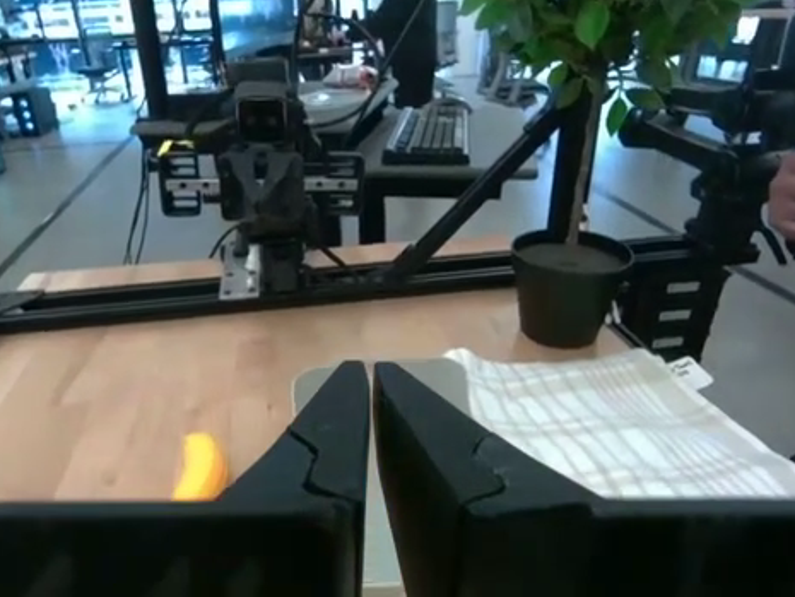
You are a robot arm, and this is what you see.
To measure how far the banana is from the gripper, holding the tape's zero end at the gripper, which way would the tape run as seen from the camera, left or right?
[A] left
[B] right
Answer: A
Which side of the frame, right or left, holds the banana?
[A] left
[B] right
Answer: A
